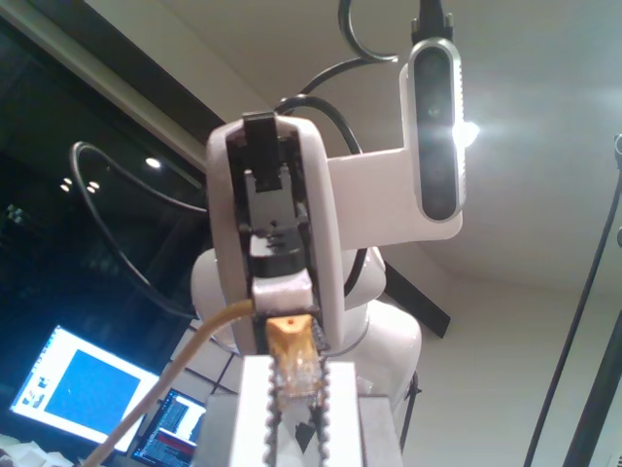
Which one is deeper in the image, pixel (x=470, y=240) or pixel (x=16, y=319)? Pixel (x=470, y=240).
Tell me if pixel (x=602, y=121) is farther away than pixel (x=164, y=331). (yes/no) No.
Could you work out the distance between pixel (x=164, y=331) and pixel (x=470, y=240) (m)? 1.74 m.
